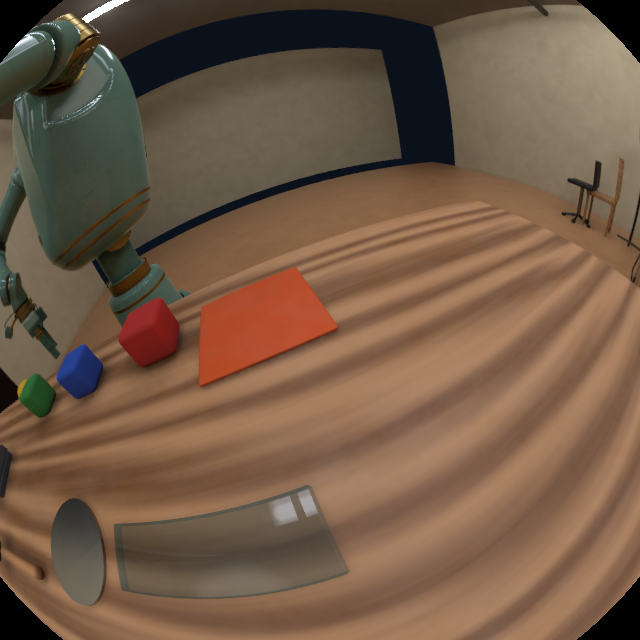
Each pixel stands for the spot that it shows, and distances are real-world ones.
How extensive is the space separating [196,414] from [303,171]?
23.170 feet

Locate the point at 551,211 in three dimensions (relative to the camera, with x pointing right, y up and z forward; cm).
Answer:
(317.4, 148.8, 208.7)

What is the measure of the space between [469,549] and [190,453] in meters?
0.18

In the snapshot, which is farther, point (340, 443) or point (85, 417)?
point (85, 417)

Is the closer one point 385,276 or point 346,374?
point 346,374

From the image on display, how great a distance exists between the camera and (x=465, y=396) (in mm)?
136

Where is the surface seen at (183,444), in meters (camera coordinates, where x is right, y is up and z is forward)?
(-0.102, -0.093, 0.150)

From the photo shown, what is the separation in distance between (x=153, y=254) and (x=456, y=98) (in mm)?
7248

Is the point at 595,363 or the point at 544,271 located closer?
the point at 595,363

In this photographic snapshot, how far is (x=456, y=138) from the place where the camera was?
4059 millimetres

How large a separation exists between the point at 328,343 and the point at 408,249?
172 millimetres

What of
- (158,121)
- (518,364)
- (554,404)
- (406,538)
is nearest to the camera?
(406,538)

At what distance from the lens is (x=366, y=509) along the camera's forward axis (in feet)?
0.33

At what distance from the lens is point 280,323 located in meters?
0.22

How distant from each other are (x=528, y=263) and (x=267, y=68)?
7362 mm

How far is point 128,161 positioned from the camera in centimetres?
29.4

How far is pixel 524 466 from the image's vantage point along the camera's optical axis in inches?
3.51

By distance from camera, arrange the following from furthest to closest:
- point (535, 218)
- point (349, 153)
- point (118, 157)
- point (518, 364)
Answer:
1. point (349, 153)
2. point (535, 218)
3. point (118, 157)
4. point (518, 364)

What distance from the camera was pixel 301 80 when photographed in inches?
167.70

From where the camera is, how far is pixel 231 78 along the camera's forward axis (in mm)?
3693

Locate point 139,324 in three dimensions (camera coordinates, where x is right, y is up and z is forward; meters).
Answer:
(-0.177, -0.004, 0.198)

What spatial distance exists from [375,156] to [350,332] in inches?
313.98

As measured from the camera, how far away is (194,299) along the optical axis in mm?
310
